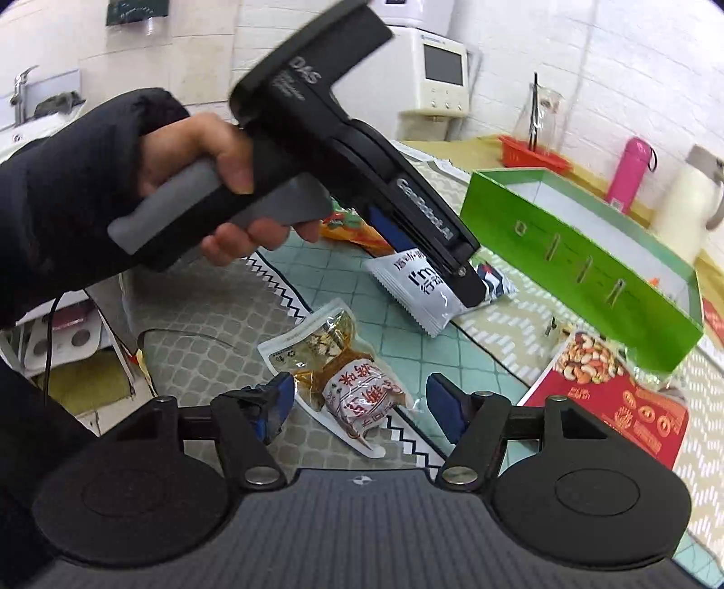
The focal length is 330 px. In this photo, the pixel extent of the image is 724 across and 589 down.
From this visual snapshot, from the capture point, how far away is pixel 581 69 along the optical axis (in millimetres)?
537

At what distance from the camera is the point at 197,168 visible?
147 millimetres

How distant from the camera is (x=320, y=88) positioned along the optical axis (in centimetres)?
12.8

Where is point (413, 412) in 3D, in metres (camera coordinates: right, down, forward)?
(0.028, 0.064, 0.178)

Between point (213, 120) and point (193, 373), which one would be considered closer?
point (213, 120)

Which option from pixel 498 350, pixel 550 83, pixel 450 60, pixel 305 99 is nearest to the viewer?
pixel 305 99

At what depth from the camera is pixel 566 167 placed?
57.9 cm

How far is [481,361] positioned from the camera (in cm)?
21.3

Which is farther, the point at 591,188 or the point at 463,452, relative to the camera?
the point at 591,188

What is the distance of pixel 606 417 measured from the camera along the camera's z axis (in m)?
0.160

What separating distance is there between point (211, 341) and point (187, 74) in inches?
37.28

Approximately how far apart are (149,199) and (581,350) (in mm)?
288

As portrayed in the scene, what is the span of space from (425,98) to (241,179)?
0.710 m

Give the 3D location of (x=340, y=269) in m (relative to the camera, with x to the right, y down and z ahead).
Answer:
(-0.018, -0.021, 0.269)

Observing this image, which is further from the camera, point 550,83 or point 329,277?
point 550,83

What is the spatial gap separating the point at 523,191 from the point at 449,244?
35.4cm

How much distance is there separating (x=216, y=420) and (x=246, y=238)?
0.121 metres

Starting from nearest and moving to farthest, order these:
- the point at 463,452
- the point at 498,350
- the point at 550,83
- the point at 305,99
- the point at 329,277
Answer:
1. the point at 463,452
2. the point at 305,99
3. the point at 498,350
4. the point at 329,277
5. the point at 550,83

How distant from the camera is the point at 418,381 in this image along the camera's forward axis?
0.195 m

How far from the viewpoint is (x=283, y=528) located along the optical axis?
4.3cm

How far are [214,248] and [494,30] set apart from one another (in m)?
0.945

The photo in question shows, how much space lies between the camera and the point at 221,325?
20.0cm

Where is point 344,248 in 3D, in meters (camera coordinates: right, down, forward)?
(-0.017, -0.041, 0.292)
